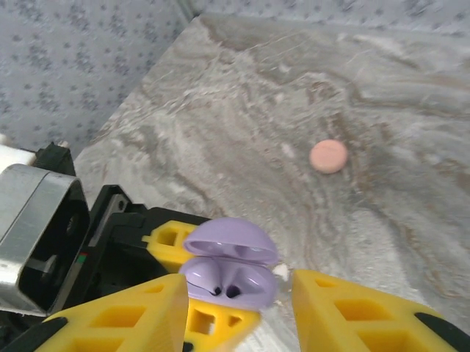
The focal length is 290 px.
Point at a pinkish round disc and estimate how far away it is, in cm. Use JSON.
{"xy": [328, 155], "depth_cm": 38.7}
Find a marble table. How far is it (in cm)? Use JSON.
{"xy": [382, 221], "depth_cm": 34.3}
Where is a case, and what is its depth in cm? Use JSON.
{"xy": [229, 270], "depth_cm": 13.7}
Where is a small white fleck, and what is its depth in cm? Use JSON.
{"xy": [280, 272], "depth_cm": 35.9}
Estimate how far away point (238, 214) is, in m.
0.419
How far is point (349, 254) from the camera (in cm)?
33.9
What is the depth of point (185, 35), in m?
0.705
